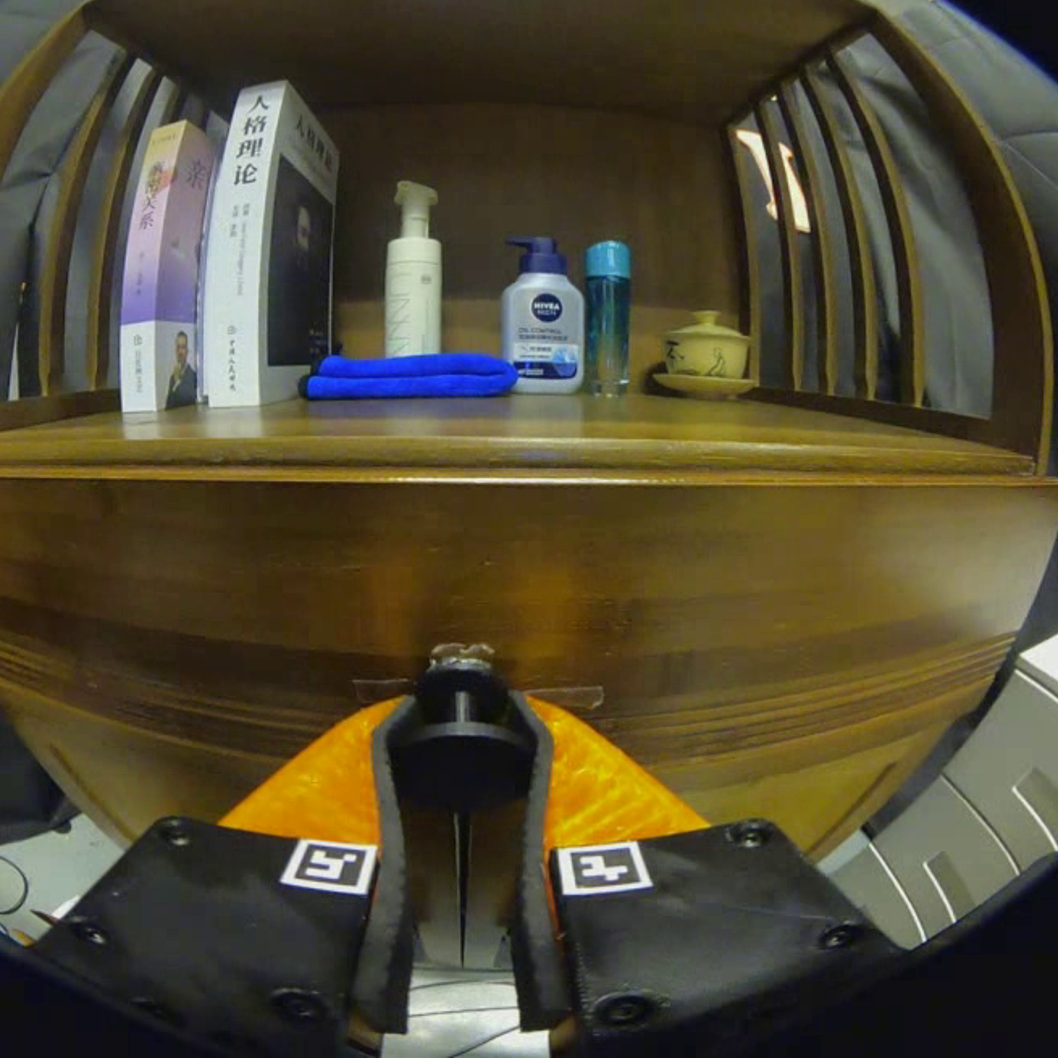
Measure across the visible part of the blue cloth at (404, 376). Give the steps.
Physical span ≈ 13.4 cm
Edges: (305, 378), (515, 374)
Apparent span = √((515 - 305)² + (378 - 374)²) = 210 px
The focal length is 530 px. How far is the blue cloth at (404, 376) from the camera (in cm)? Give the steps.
Depth = focal length · physical span / apparent span = 530 · 13.4 / 210 = 33.8 cm
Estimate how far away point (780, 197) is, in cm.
33.5
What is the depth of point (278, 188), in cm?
26.3
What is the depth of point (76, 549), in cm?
15.5
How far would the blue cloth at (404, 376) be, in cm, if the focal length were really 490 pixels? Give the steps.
Depth = focal length · physical span / apparent span = 490 · 13.4 / 210 = 31.3 cm
